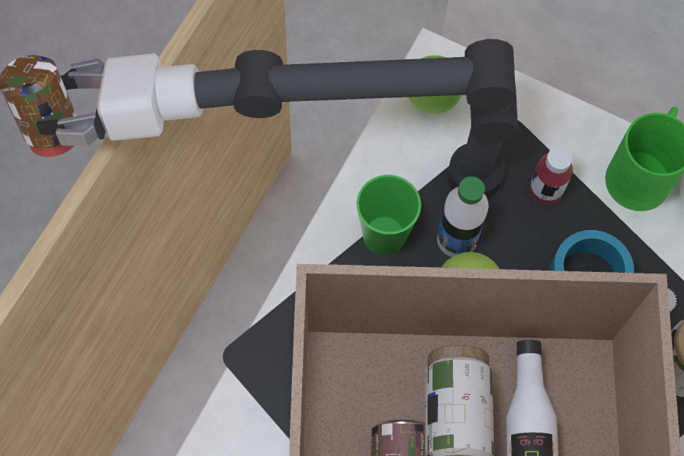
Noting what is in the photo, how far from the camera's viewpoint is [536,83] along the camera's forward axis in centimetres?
164.9

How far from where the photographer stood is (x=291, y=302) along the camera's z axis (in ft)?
5.004

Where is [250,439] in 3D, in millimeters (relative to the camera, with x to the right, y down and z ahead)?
(-110, 254, 1462)

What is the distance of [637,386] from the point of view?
138.2 centimetres

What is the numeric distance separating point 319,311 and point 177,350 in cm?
79.7

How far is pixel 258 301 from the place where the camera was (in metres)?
2.209

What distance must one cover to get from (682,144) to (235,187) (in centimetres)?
80.8

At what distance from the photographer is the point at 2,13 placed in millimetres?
2423

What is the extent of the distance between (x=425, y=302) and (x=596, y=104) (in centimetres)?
64.2

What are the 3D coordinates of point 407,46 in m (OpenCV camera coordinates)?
(0.129, -0.360, 2.411)

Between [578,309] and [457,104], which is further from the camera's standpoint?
[457,104]

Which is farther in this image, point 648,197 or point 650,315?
point 648,197

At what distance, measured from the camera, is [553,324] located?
1.457 meters

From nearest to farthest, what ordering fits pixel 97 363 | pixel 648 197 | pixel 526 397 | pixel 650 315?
pixel 650 315
pixel 526 397
pixel 648 197
pixel 97 363

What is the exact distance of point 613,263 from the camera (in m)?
1.539

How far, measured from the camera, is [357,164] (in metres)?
1.599

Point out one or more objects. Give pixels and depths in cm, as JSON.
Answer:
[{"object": "cup", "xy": [387, 212], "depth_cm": 155.5}, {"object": "jar", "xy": [36, 100], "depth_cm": 136.2}]

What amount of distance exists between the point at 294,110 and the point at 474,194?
3.269 feet
